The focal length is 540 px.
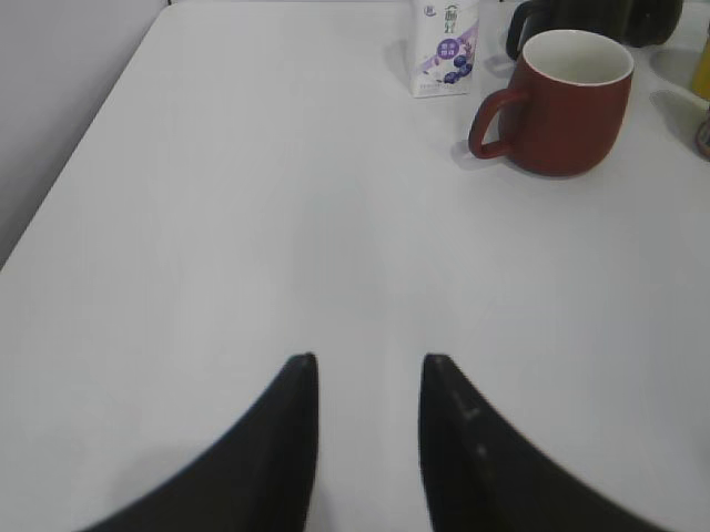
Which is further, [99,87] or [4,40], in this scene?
[99,87]

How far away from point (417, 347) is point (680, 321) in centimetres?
16.1

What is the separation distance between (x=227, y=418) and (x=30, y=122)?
1.028 feet

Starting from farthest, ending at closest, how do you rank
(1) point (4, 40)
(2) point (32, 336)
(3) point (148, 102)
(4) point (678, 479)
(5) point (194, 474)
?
(3) point (148, 102), (1) point (4, 40), (2) point (32, 336), (4) point (678, 479), (5) point (194, 474)

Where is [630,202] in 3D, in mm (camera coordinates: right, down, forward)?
(203, -33, 406)

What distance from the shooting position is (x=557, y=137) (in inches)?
15.56

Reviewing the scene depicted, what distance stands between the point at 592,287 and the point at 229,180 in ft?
0.91

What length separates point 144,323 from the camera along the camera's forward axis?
342 mm

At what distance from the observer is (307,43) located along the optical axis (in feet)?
1.88

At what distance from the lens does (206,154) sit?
1.486ft

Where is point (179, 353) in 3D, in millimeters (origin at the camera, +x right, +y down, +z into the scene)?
(-105, 63, 327)

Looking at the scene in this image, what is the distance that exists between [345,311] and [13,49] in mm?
332

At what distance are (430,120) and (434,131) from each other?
0.02 meters

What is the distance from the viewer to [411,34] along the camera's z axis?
0.48 meters

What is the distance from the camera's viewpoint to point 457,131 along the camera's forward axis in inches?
18.46

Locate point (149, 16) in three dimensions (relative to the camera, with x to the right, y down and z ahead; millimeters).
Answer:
(-227, -255, 606)

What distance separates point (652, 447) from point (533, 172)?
0.710 feet

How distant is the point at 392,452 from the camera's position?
285 millimetres

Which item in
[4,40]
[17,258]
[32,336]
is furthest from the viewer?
[4,40]

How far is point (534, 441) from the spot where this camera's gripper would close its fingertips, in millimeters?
203

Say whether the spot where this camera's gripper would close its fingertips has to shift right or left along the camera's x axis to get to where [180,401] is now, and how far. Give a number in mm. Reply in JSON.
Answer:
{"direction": "left", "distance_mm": 100}

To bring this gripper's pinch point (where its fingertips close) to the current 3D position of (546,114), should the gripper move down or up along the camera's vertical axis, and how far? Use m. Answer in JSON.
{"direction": "up", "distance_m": 0.125}

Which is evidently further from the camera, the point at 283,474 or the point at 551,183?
the point at 551,183

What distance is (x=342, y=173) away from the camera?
0.43m

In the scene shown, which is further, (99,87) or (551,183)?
(99,87)

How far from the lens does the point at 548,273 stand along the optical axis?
1.188 ft

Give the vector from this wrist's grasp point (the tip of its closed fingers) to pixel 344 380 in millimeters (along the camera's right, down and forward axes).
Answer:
(-9, 45, 192)
